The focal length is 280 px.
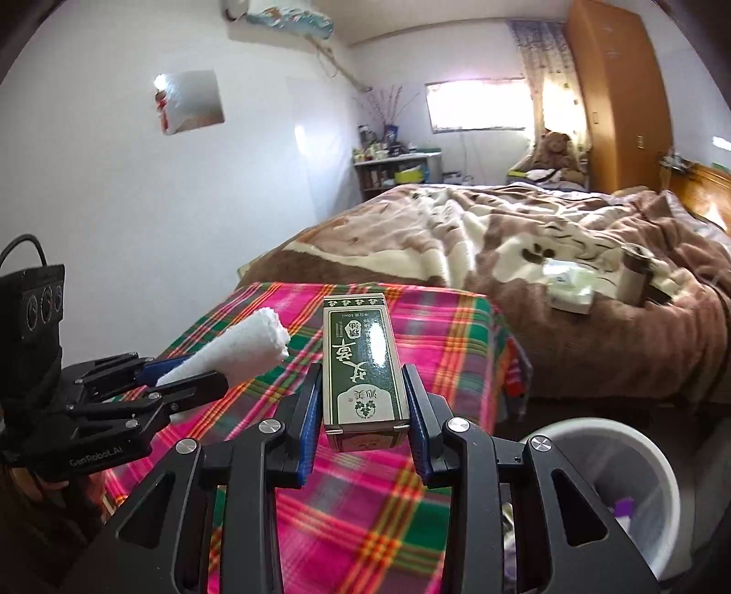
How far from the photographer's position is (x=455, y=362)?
1.074ft

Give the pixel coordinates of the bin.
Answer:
(640,493)

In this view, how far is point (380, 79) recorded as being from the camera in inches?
83.06

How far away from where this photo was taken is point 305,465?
68 mm

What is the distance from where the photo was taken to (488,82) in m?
1.70

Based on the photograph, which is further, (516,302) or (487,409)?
(516,302)

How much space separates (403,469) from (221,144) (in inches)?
65.57

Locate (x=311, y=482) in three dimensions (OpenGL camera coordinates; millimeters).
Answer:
(-45, -170, -227)

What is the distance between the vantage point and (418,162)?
2.19m

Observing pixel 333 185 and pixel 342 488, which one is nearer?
pixel 342 488

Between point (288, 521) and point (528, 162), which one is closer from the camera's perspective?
point (288, 521)

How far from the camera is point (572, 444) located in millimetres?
200

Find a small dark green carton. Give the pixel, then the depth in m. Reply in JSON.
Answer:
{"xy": [360, 370], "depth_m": 0.104}

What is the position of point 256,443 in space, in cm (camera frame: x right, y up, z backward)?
(-2.9, -3.9, -6.8)

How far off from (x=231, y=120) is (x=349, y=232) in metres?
1.13

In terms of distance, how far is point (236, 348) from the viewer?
15.1 centimetres

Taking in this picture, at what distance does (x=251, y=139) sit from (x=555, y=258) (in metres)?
1.67

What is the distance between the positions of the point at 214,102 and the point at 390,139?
1.73 meters

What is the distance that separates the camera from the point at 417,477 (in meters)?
0.21
